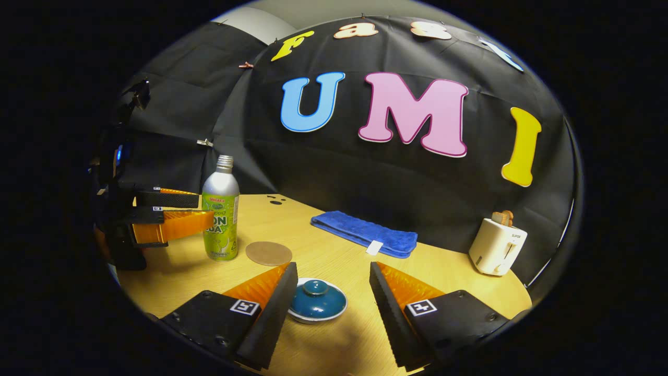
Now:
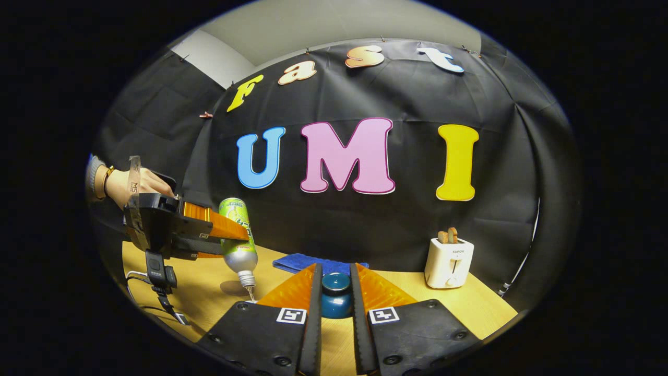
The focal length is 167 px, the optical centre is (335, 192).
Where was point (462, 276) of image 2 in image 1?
[508, 264]
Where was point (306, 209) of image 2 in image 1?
[359, 160]
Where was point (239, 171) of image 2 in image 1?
[282, 113]
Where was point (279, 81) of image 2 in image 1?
[335, 36]
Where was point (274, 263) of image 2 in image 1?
[313, 220]
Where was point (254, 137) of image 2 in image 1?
[306, 80]
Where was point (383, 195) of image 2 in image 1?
[452, 158]
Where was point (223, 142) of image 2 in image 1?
[265, 88]
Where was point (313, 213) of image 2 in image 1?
[369, 167]
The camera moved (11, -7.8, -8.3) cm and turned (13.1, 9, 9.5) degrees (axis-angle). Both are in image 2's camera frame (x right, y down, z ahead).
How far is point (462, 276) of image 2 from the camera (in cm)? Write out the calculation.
Same point in image 1: (508, 264)
Lens distortion: too large to triangulate
Depth ≈ 31.7 cm
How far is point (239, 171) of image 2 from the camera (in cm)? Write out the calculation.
Same point in image 1: (282, 113)
Lens distortion: too large to triangulate
Depth ≈ 84.4 cm
